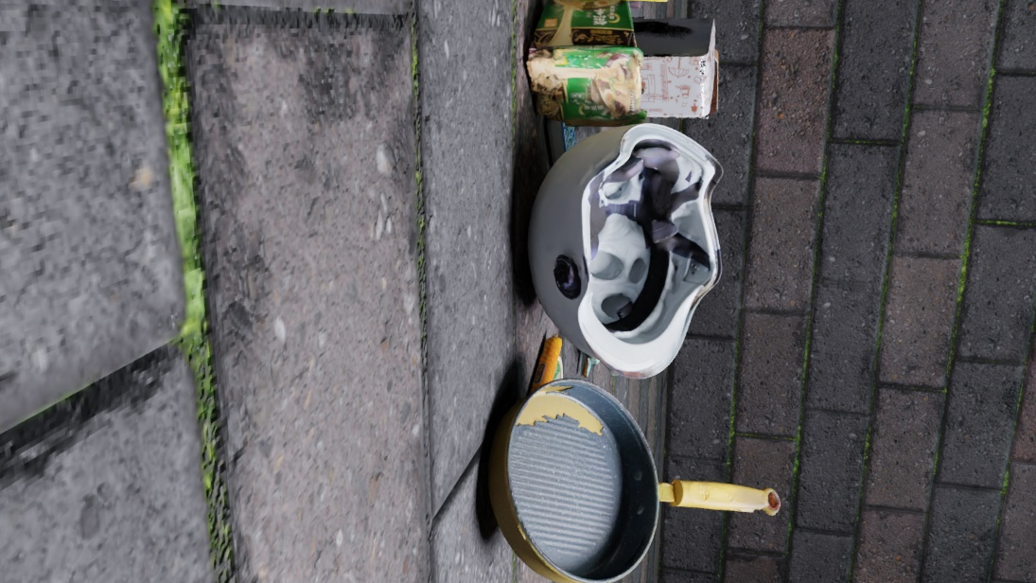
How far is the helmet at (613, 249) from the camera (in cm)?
91.9
